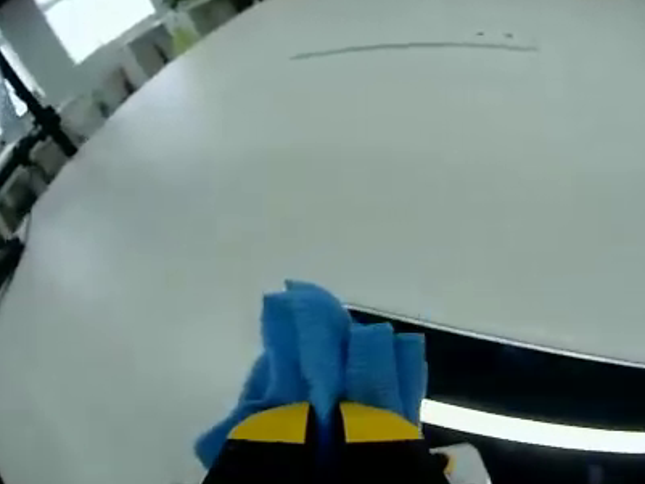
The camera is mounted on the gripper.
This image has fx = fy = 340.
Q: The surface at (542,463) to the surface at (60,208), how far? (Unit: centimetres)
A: 56.8 centimetres
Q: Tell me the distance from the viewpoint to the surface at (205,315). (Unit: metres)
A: 0.184 metres
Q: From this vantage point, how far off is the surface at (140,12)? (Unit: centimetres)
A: 352.5 centimetres
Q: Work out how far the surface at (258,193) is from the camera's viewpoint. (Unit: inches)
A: 9.3 inches
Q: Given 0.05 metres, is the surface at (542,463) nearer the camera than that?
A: No
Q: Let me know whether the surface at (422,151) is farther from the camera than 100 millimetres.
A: Yes
